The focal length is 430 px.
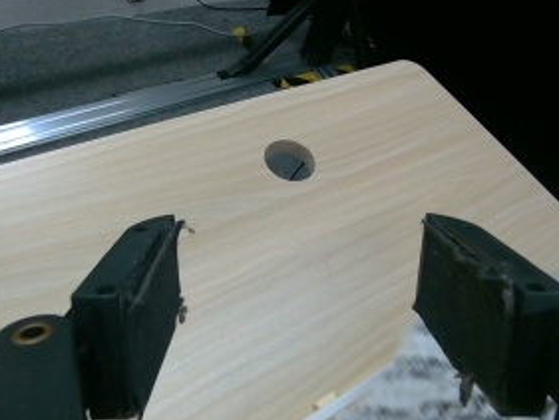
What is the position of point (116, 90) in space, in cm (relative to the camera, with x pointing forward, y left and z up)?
(126.5, 48.3, 35.4)

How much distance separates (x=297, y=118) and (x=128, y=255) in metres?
0.379

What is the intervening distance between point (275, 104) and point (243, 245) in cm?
17.1

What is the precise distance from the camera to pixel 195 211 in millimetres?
351

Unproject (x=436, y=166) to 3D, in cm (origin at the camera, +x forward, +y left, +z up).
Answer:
(44.8, -16.1, 4.5)

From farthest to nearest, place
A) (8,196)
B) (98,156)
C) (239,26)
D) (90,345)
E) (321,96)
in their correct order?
1. (239,26)
2. (321,96)
3. (98,156)
4. (8,196)
5. (90,345)

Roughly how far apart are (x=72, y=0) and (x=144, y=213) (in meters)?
1.418

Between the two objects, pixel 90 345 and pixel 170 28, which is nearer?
pixel 90 345

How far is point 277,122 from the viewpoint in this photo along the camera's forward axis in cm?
43.1

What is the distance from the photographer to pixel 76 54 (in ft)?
4.253

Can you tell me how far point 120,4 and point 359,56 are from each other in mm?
832

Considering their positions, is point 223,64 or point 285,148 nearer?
point 285,148

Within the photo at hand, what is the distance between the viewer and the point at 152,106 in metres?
1.240

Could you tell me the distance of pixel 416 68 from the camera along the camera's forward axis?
1.762 feet

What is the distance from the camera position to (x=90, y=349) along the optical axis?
67 millimetres

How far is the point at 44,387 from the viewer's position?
53mm

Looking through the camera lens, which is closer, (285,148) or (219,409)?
(219,409)

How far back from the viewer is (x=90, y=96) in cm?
122.8

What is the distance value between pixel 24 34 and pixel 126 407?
1535 mm

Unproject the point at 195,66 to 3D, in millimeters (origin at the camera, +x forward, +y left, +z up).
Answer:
(1396, 272, 465)

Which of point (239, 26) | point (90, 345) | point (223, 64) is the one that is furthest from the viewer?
point (239, 26)

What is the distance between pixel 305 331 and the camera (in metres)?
0.318

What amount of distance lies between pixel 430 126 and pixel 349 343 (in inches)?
10.81
